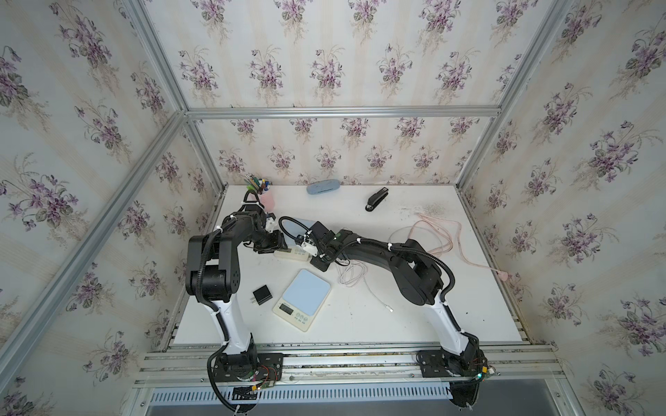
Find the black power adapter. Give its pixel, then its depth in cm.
(262, 294), 85.8 cm
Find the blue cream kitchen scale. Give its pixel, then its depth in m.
(299, 305), 0.835 m
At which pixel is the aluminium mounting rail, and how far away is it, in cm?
(306, 364), 75.4 cm
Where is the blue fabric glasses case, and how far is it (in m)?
(327, 185), 1.190 m
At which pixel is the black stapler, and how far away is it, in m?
(377, 197), 1.119 m
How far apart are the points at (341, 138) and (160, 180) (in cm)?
68.9
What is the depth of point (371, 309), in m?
0.86
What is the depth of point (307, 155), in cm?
113.9
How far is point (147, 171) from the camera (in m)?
0.73
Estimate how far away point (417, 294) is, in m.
0.55
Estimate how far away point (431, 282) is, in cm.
57.1
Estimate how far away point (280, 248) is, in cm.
88.1
